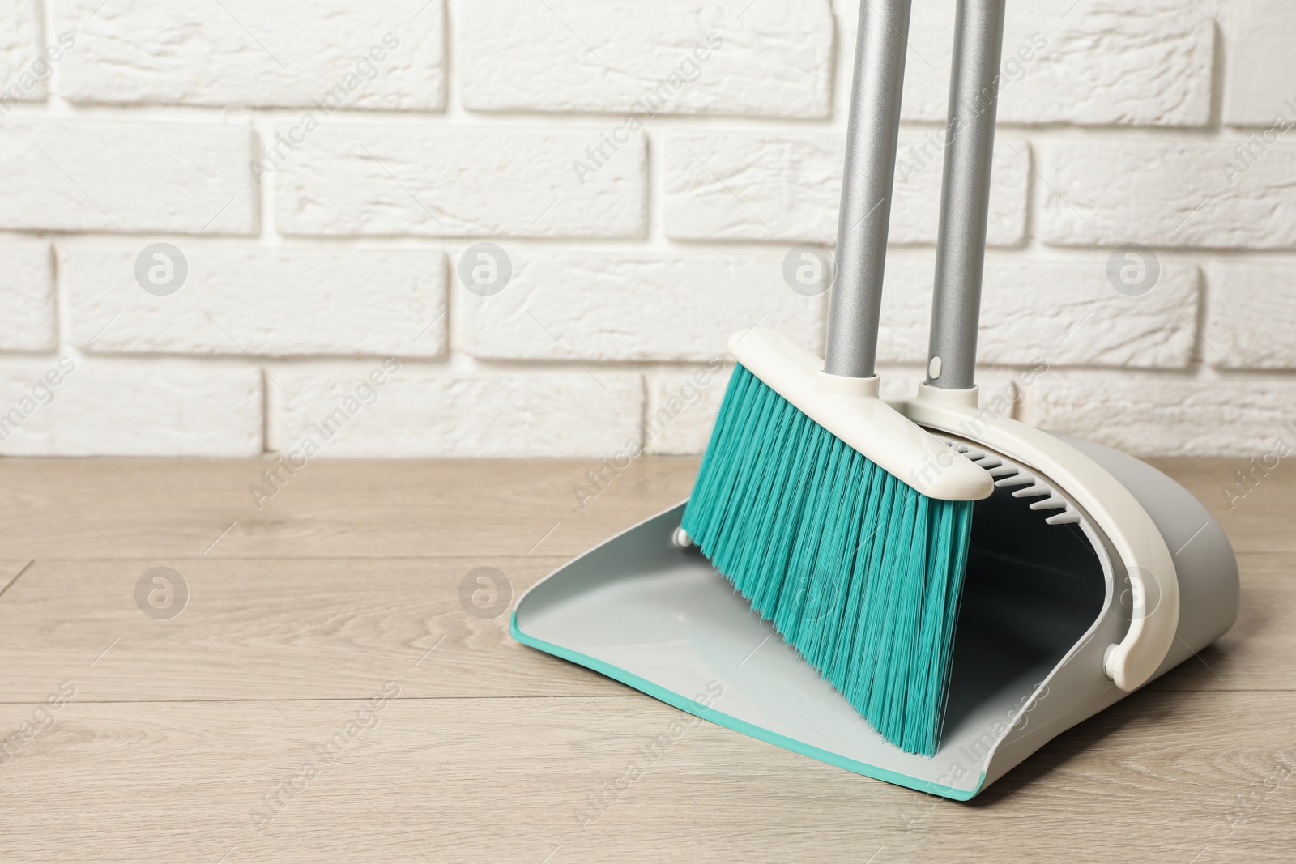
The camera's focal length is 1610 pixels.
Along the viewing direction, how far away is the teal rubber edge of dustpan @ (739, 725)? 687 mm
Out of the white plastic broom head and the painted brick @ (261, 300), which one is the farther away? the painted brick
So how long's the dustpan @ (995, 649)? 326 mm
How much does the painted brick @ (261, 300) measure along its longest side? 247 mm
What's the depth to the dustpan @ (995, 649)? 743 mm
